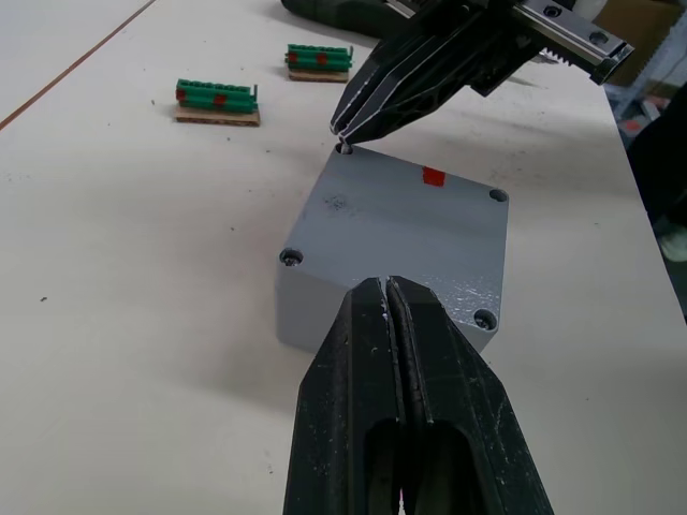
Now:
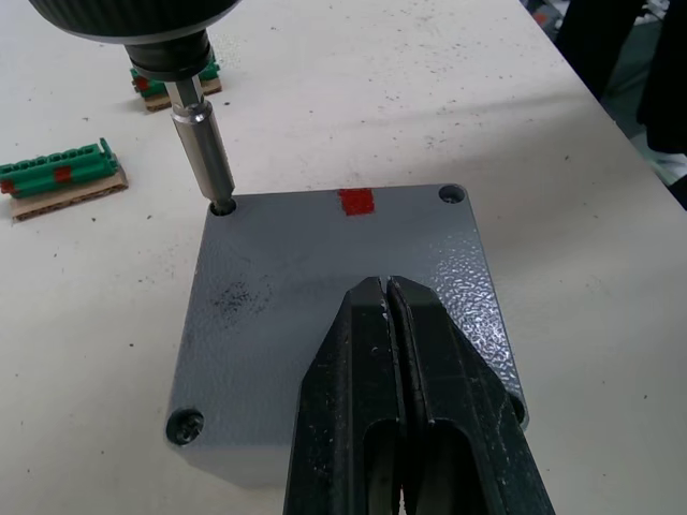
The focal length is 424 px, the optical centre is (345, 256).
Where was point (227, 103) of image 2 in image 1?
hidden
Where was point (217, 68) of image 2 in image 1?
[350, 65]
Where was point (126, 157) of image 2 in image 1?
[263, 104]
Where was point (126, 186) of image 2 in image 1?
[258, 124]
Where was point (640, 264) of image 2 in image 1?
[621, 314]
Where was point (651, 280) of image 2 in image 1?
[624, 327]
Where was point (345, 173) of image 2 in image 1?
hidden
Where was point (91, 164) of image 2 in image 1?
[241, 100]
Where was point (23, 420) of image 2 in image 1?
[151, 245]
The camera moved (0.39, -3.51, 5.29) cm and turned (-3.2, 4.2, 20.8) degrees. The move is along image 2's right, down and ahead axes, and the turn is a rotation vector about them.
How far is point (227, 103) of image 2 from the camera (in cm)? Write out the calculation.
In image 1: hidden, so can't triangulate
Depth ≈ 24.1 cm
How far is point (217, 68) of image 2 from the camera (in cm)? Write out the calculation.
In image 1: (350, 65)
Lens distortion: small
Without the rotation = (350, 65) rotated by (3.2, -4.2, -20.8) degrees = (244, 51)
Disparity in x = 244 - 217 = 27 px
Pixels from centre = 244 - 345 = -101 px
Depth = (focal length * move right - pixels from centre * move ahead) / disparity = (424 * 0.39 - (-101) * 5.29) / 27 = (165.36 - (-534.29)) / 27 = 699.65 / 27 = 25.9 cm
